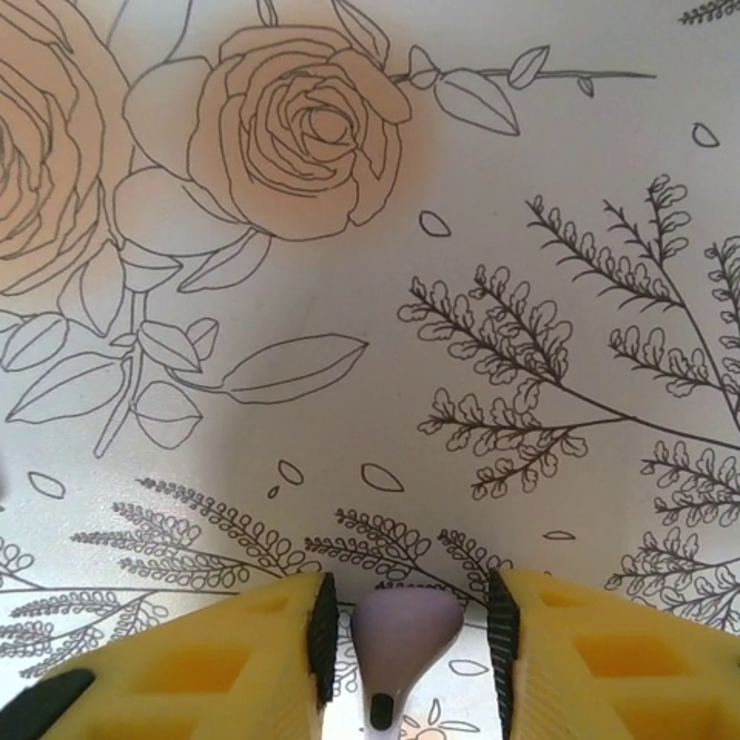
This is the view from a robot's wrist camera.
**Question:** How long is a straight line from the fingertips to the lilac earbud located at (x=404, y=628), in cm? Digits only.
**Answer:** 0.5

